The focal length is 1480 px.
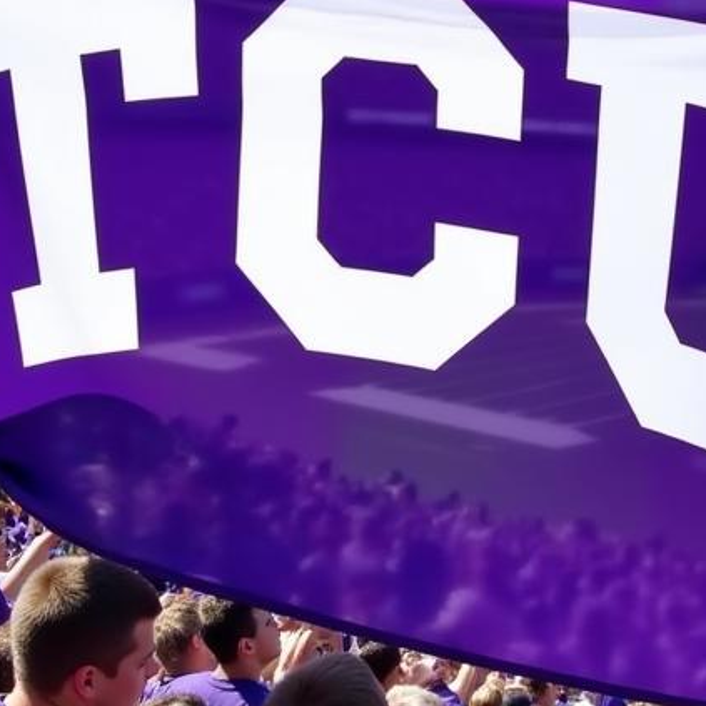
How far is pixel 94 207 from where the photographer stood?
312cm

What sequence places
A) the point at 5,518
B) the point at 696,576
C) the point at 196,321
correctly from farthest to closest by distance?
the point at 5,518
the point at 196,321
the point at 696,576

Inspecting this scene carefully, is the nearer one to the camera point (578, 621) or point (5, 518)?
point (578, 621)

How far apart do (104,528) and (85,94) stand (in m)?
0.90

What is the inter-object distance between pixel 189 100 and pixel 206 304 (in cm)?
42

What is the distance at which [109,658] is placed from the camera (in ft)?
8.77

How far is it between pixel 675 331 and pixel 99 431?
1.23 meters

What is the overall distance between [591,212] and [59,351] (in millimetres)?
1180

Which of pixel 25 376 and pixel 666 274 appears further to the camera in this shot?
pixel 25 376

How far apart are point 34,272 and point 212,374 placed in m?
0.47

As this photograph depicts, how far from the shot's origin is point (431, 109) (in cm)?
280

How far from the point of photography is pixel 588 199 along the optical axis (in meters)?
2.63

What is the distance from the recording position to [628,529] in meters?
2.58

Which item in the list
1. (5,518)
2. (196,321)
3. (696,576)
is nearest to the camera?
(696,576)

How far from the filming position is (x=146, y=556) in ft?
9.91

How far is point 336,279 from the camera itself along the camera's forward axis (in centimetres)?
292

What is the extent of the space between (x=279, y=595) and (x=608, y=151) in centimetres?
105

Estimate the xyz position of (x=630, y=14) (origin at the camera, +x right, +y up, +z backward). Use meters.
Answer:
(0.49, 0.60, -2.55)

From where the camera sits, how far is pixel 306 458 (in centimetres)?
290

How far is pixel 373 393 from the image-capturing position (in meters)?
2.87

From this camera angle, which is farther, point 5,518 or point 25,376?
point 5,518

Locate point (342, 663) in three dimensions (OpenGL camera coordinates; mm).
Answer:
(-14, -485, -2347)

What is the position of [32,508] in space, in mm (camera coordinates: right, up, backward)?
(-653, -315, -3092)
